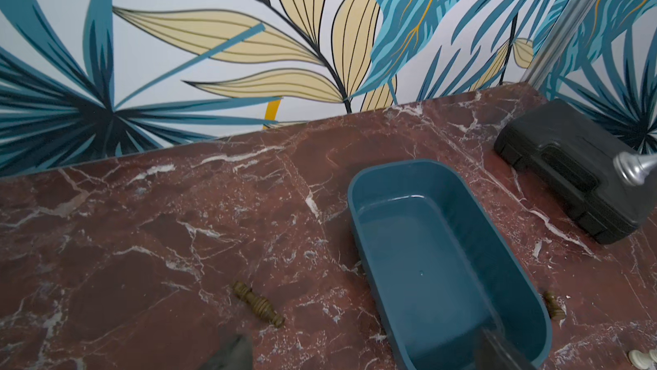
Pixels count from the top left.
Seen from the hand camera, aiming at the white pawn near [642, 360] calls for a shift down.
